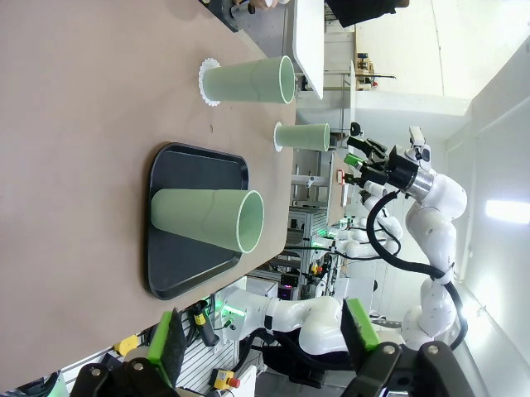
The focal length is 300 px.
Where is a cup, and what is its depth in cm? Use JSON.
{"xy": [221, 218], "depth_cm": 37.5}
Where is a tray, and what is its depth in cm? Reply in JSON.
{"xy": [179, 262], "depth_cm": 52.2}
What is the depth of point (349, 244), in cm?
232.4
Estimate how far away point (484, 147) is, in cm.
289.1
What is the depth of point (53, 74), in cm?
25.4
